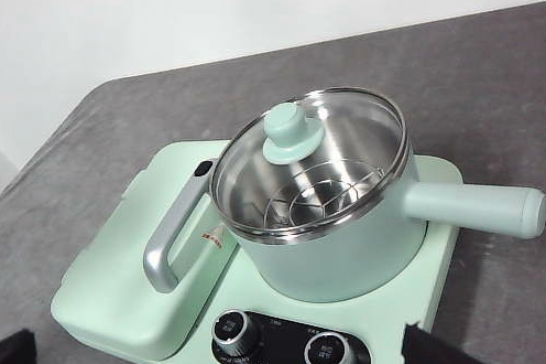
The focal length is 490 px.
[request] Which direction, right or left, do you sweep the chrome handle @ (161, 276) to get it farther from the gripper, as the camera sees it?
[reply] Left.
[request] In top-left-origin pixel coordinates, is the y of the chrome handle minus the y of the knob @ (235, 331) positive or negative?
[reply] Negative.
